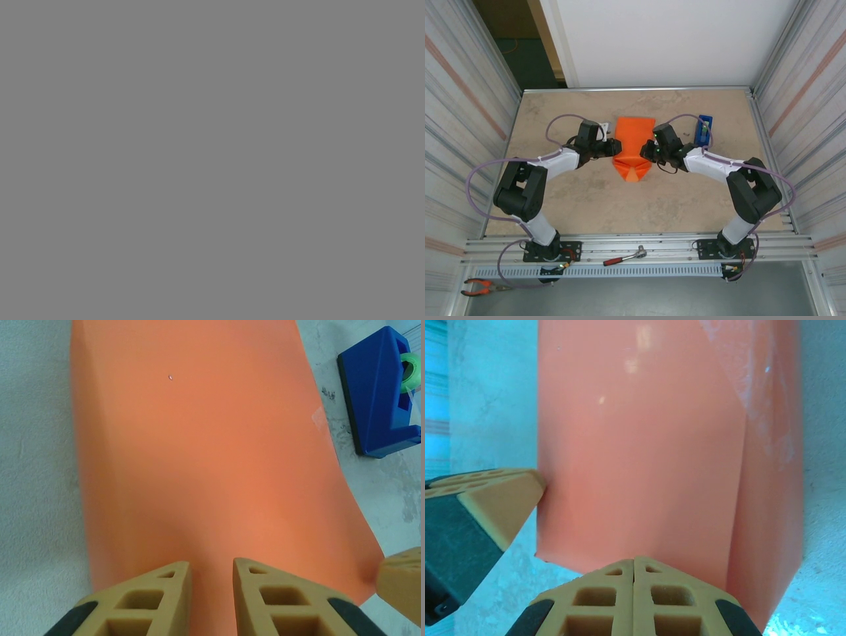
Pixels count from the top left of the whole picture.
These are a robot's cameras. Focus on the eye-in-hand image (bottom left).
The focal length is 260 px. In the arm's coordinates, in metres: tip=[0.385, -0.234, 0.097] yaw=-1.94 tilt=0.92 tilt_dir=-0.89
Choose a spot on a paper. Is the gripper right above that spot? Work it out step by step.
Paper: at (210, 452)
Going straight down, the gripper lands at: (192, 568)
Offset right in the picture ≈ 0.008 m
Offset up in the picture ≈ 0.052 m
Picture right, in the arm's axes = (cos(yaw), sin(yaw)) = (cos(-1.94), sin(-1.94)) = (-0.361, -0.933)
Picture up, in the arm's axes = (-sin(yaw), cos(yaw)) = (0.933, -0.361)
Move = offset right · picture right + offset up · picture up = 0.008 · (-0.361, -0.933) + 0.052 · (0.933, -0.361) = (0.046, -0.026) m
Target = tip + move = (0.385, -0.234) + (0.046, -0.026) = (0.431, -0.260) m
Distance to move = √(0.046² + (-0.026)²) = 0.053 m
Lined up (within 0.02 m)? 0.053 ≥ 0.02, so no
